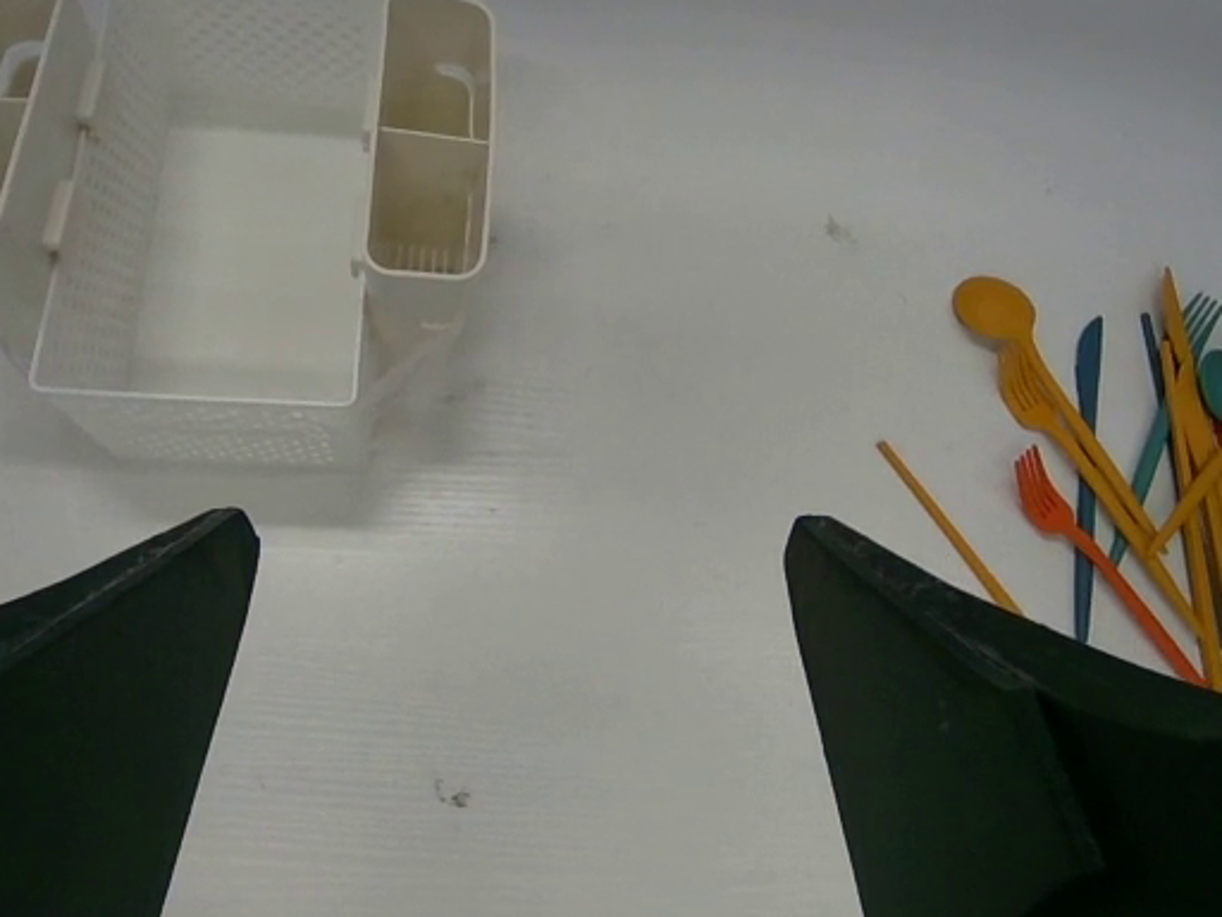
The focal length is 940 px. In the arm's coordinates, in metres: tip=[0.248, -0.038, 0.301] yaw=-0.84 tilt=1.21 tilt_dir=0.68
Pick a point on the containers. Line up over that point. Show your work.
Containers: at (194, 197)
Spot straight below the gripper: (452, 666)
Offset right in the image ≈ -0.141 m
Offset up in the image ≈ 0.227 m
Image right, in the arm's axes = (cos(yaw), sin(yaw)) = (cos(-0.84), sin(-0.84)) = (0.667, -0.745)
Image up, in the arm's axes = (-sin(yaw), cos(yaw)) = (0.745, 0.667)
Move = offset right × image right + offset up × image up = -0.141 × (0.667, -0.745) + 0.227 × (0.745, 0.667) = (0.075, 0.256) m
Target = tip + move = (0.248, -0.038) + (0.075, 0.256) = (0.323, 0.218) m
Distance to move = √(0.075² + 0.256²) = 0.267 m
Lined up to begin with (within 0.02 m)? 0.267 ≥ 0.02, so no
